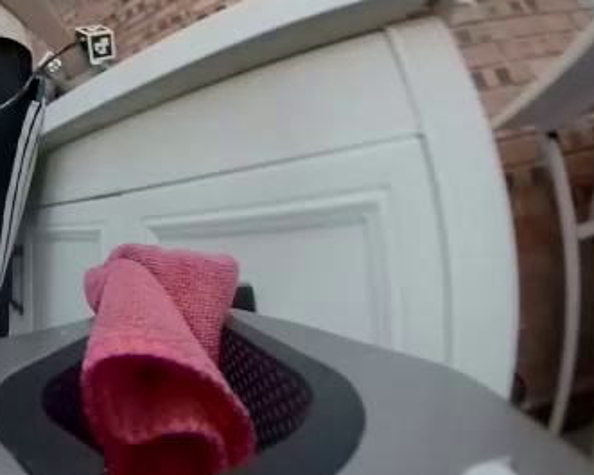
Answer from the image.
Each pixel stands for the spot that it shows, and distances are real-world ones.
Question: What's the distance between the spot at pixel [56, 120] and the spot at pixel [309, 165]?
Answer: 12.8 inches

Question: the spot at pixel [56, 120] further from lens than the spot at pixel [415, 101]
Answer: yes

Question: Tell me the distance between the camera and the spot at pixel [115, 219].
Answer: 10.2 inches

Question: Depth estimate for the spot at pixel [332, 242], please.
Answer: 8.6 inches

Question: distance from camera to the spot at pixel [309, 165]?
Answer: 8.5 inches

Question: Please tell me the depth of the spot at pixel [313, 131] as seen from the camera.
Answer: 8.4 inches

